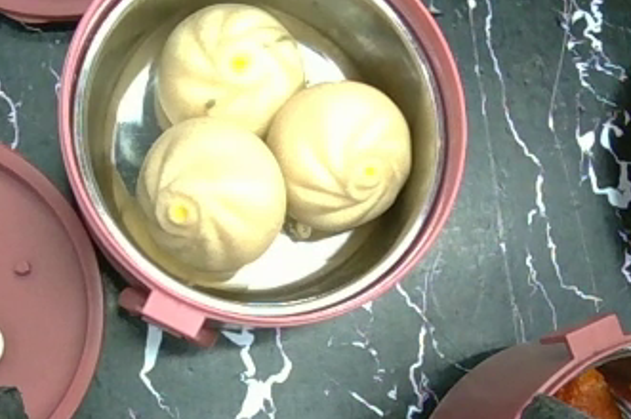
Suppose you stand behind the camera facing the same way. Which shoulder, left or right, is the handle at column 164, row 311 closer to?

left

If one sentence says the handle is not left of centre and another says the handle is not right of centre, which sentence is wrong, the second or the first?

the first

